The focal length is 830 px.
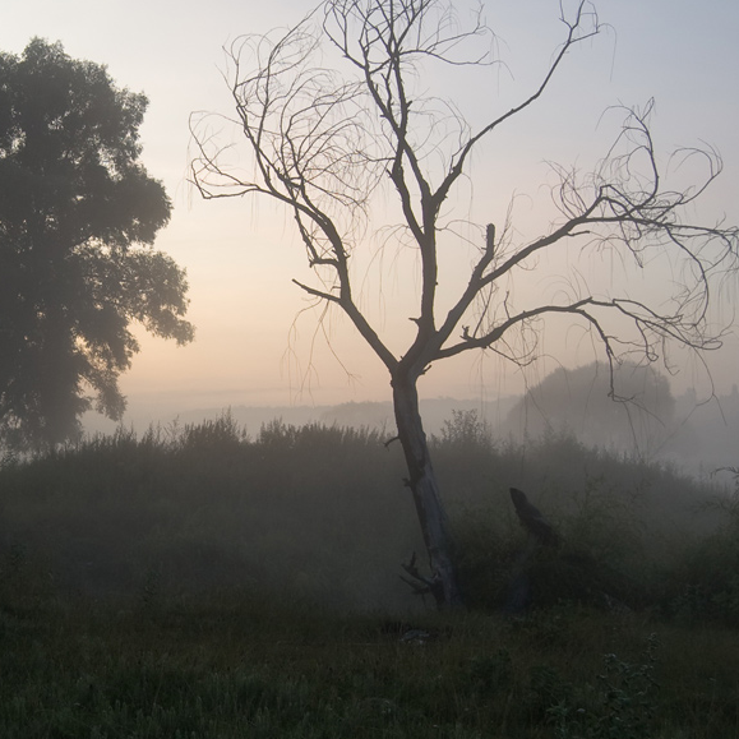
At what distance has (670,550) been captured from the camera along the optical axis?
1331 centimetres

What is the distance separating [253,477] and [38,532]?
502 cm

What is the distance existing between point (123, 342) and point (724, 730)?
25.7 metres

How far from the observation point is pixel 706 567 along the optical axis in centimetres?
1196

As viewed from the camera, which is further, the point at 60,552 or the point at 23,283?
the point at 23,283

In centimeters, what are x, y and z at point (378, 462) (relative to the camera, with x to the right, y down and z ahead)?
(21, 221, 2007)

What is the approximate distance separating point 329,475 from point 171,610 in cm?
933

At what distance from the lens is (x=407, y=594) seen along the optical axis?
1458 cm

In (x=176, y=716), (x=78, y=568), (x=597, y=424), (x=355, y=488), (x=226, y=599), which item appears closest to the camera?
(x=176, y=716)

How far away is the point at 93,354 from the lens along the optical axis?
28771 mm

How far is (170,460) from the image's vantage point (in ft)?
62.1

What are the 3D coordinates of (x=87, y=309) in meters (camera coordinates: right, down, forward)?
(-9.40, -2.01, 27.53)

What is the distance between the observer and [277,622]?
966 cm

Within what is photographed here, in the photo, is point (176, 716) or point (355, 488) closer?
point (176, 716)

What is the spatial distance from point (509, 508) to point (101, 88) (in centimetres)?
2143

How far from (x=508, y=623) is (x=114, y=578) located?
6874mm

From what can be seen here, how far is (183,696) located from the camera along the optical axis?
619 cm

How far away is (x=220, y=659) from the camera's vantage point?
7.36 metres

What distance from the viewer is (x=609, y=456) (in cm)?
2541

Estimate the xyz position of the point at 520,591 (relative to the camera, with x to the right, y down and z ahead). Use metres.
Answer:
(2.04, 3.00, 11.51)

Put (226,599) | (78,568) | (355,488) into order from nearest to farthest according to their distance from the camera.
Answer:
(226,599) → (78,568) → (355,488)

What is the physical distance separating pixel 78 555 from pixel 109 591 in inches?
79.3

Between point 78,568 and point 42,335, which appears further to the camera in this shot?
point 42,335
